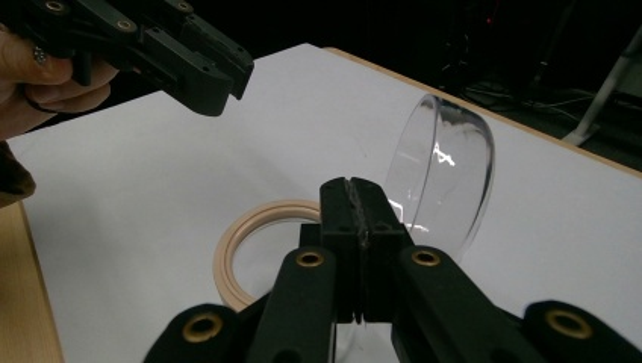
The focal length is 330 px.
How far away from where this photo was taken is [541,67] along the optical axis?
1.813 metres

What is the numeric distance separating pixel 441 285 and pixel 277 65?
565 millimetres

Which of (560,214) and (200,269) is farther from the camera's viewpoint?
(560,214)

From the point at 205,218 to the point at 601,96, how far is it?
5.493 feet

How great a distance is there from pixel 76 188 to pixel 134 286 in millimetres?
163

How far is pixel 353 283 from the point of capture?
7.9 cm

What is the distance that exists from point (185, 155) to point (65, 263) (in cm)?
16.1

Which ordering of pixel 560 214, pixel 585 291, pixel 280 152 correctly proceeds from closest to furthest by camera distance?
pixel 585 291 < pixel 560 214 < pixel 280 152

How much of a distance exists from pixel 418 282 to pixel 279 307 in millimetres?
27

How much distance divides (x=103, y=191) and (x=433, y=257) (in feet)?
1.248

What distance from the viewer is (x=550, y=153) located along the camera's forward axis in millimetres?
376

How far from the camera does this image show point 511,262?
27.3 cm

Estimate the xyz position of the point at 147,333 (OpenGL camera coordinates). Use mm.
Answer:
(-126, -111, -238)

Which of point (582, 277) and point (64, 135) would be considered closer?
point (582, 277)

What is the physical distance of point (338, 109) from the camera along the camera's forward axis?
18.16 inches

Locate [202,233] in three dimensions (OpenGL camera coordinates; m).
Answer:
(-0.110, -0.049, -0.305)

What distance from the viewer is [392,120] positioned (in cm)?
43.6

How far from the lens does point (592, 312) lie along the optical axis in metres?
0.242

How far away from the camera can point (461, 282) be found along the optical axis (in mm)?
62

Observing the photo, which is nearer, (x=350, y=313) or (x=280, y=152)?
(x=350, y=313)

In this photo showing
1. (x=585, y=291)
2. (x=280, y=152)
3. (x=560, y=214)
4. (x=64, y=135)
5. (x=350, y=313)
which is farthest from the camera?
(x=64, y=135)

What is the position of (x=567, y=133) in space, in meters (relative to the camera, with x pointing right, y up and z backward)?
(1.149, 0.221, -1.521)

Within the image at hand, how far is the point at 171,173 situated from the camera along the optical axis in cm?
36.8
